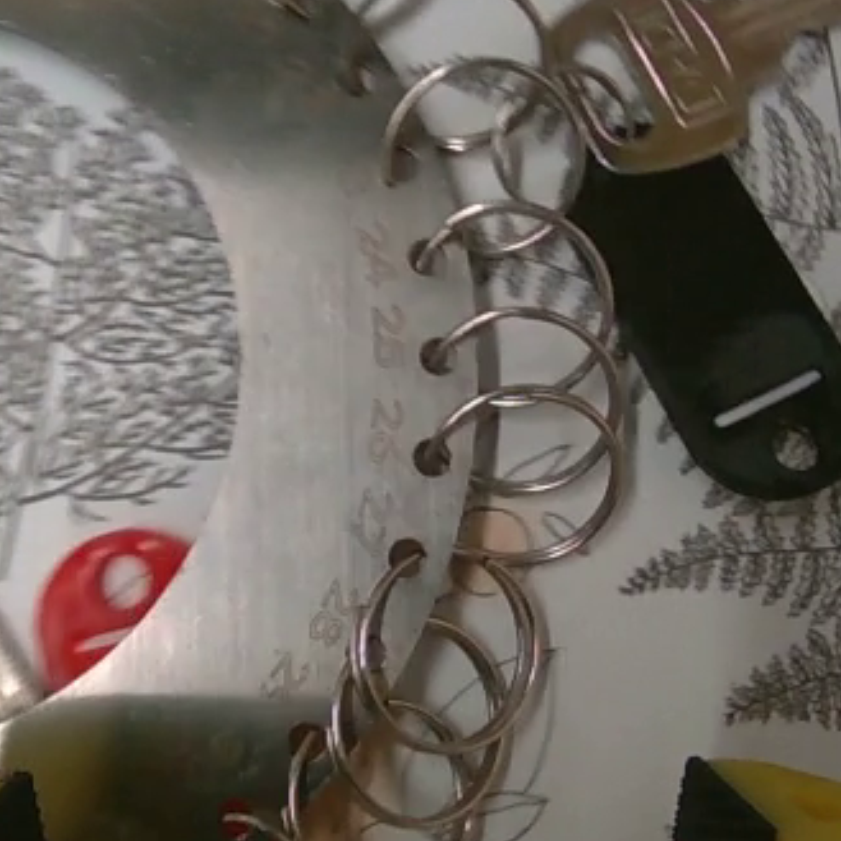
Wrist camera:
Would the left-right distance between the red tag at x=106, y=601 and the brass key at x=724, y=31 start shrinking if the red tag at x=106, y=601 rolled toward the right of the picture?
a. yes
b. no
a.
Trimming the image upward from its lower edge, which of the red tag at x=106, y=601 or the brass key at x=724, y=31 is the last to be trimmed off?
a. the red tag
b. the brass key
b.
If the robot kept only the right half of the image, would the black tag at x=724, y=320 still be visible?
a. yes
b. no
a.
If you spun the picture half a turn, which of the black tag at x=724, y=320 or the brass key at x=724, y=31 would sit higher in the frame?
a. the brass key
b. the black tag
b.
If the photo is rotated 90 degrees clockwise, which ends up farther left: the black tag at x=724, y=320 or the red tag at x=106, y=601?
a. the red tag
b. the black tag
a.
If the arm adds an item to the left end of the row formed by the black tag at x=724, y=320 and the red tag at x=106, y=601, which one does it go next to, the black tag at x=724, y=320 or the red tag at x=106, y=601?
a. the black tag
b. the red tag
b.
